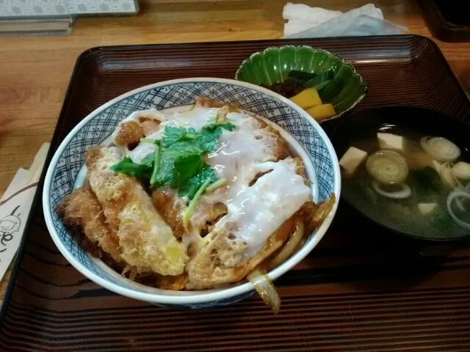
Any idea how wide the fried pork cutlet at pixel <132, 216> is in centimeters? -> around 2.4 centimeters
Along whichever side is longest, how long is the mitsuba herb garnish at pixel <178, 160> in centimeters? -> around 6.8 centimeters
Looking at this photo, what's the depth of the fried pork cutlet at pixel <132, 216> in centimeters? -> around 30.6 centimeters
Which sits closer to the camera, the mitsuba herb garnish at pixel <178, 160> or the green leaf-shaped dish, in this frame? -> the mitsuba herb garnish
